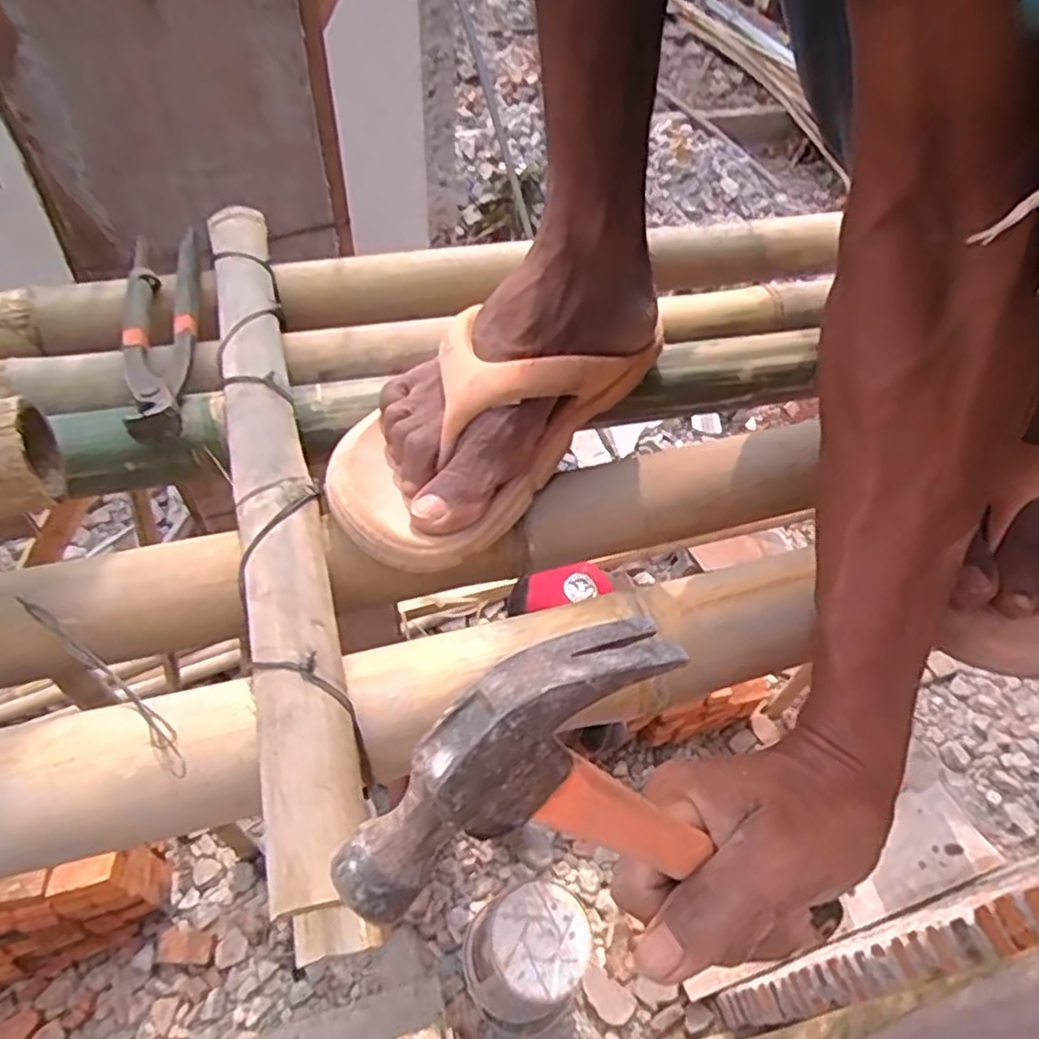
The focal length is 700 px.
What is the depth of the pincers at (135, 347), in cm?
46.0
